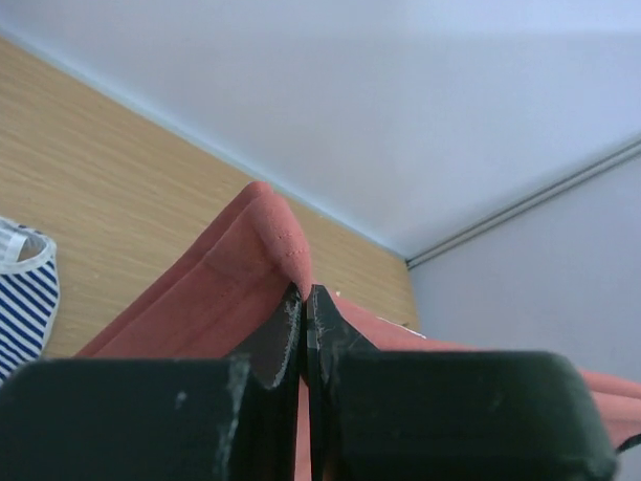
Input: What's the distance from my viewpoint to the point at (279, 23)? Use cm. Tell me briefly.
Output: About 61.5 centimeters.
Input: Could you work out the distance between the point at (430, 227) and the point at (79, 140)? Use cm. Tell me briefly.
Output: Estimated: 80.7 centimeters.
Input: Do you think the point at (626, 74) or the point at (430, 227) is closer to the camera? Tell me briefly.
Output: The point at (626, 74) is nearer.
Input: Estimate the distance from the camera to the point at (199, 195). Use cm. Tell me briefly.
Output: About 70.5 centimeters from the camera.
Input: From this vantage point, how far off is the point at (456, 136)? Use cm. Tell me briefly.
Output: 81.9 centimeters.
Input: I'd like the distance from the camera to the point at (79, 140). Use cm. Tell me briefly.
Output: It's 58.7 centimeters away.
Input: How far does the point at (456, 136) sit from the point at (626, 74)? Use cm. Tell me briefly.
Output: They're about 29.8 centimeters apart.
